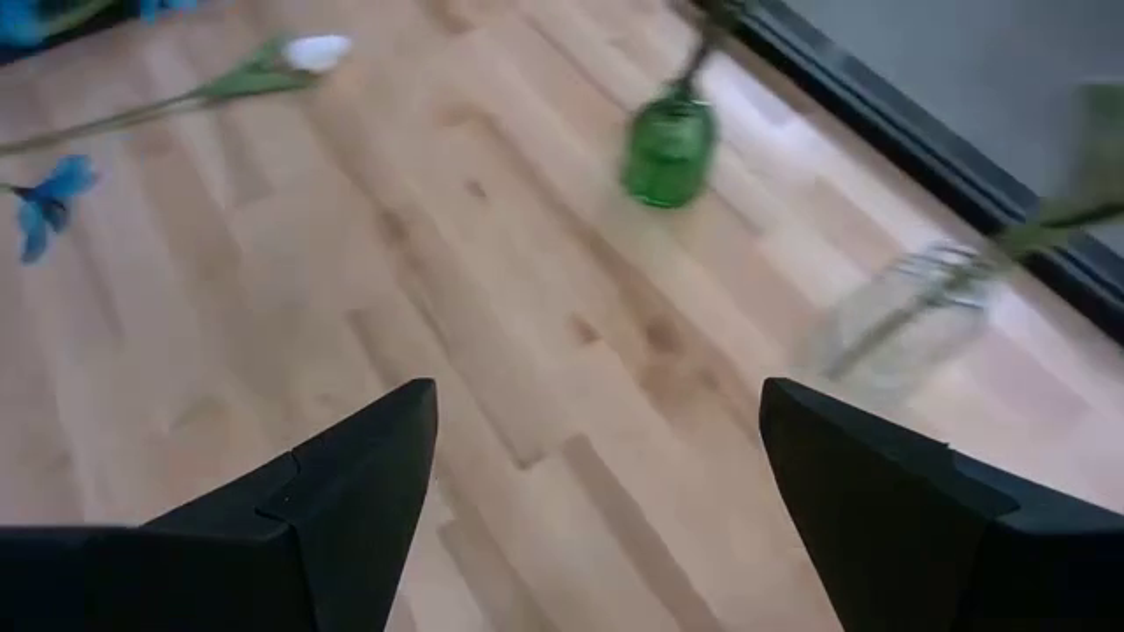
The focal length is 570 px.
Input: Does the green vase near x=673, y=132 measure under 2 cm across? Answer yes or no.
Output: no
Input: To bring the green vase to the white flower, is the motion to the right or to the left in the image?
Output: left
